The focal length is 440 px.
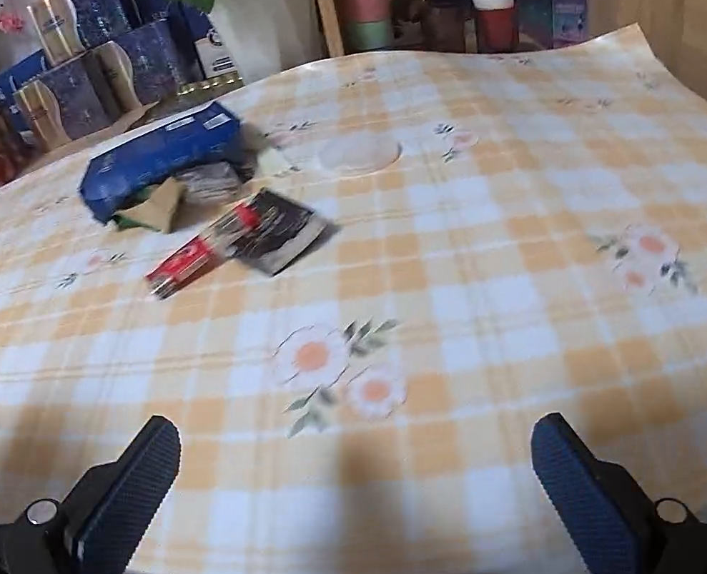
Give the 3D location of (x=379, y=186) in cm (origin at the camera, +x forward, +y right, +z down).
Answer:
(31.4, 1.8, -7.3)

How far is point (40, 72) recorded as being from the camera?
733 mm

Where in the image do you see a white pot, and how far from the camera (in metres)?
(272, 20), 0.518 metres

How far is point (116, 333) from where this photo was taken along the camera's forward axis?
0.251 meters

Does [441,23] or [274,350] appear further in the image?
[441,23]

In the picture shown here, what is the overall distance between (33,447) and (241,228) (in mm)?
191

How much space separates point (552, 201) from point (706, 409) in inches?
6.60

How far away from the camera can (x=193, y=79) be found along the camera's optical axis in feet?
2.550

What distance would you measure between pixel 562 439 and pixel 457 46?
0.650 meters

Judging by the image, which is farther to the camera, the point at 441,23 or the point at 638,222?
the point at 441,23

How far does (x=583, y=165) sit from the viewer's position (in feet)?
0.972

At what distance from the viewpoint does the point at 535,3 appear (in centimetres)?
59.5

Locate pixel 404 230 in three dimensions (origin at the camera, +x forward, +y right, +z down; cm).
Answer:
(27.1, 3.1, -3.5)

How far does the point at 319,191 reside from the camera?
32.3 centimetres

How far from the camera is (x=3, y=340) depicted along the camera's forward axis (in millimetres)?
271

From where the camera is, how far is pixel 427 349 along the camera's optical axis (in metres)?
0.203

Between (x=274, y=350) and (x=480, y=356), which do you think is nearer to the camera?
(x=480, y=356)

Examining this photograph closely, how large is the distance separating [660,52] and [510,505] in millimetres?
682
